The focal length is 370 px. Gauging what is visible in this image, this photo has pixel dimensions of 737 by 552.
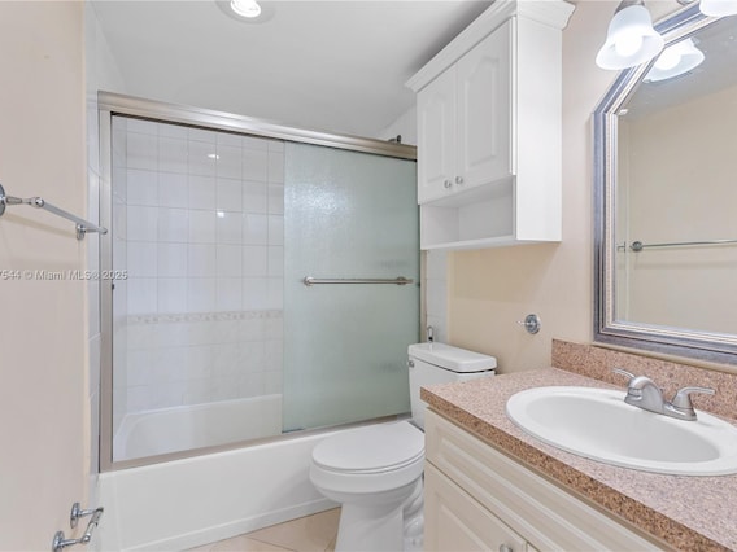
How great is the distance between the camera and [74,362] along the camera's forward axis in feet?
3.82

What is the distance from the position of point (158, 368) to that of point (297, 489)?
4.12 ft

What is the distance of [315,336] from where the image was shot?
193 centimetres

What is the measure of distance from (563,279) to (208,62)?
6.20 ft

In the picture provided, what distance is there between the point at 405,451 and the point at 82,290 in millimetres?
1301

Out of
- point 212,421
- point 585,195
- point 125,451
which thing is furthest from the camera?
point 212,421

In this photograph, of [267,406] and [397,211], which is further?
[267,406]

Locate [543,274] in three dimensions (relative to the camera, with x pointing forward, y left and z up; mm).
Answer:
(1377, -663, 7)

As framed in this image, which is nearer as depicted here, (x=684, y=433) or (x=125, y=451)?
(x=684, y=433)

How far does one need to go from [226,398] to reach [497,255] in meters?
2.05

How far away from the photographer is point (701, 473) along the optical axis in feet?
1.95

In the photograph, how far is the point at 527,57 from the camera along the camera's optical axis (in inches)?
48.9

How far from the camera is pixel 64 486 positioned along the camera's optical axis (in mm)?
1057

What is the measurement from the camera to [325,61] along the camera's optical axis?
5.86ft

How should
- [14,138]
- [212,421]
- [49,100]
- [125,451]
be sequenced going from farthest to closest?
[212,421] → [125,451] → [49,100] → [14,138]

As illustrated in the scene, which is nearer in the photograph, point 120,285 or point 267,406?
point 120,285

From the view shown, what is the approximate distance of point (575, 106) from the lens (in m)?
1.26

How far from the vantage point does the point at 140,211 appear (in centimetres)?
234

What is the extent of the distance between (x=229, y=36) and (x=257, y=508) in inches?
83.3

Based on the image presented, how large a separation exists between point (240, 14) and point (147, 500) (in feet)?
6.55

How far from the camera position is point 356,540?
1.43m

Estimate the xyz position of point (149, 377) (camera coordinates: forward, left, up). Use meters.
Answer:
(2.36, 1.39, -0.65)

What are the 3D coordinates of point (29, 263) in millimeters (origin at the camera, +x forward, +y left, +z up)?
(844, 764, 28)
